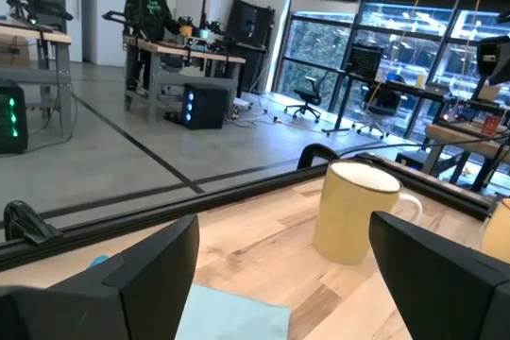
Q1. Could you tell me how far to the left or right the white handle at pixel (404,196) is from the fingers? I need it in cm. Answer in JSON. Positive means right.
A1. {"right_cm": 18.6}

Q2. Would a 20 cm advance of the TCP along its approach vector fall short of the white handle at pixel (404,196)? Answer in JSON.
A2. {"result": true}

